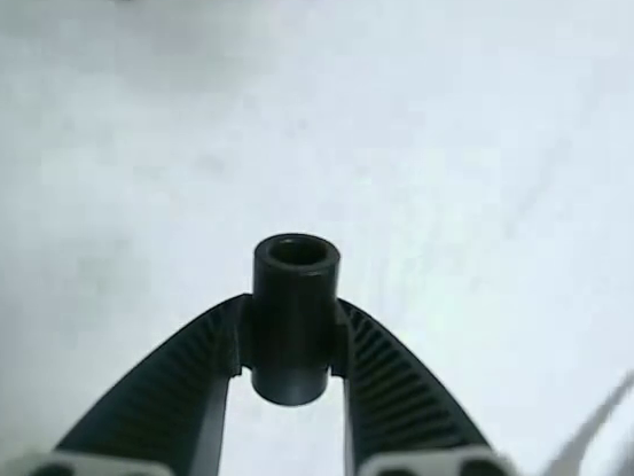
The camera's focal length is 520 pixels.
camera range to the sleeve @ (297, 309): 11.9 centimetres.
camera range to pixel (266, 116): 19.6 centimetres.
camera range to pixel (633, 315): 23.1 centimetres.
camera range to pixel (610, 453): 24.6 centimetres.
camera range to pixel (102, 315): 21.8 centimetres.
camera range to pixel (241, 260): 21.3 centimetres.
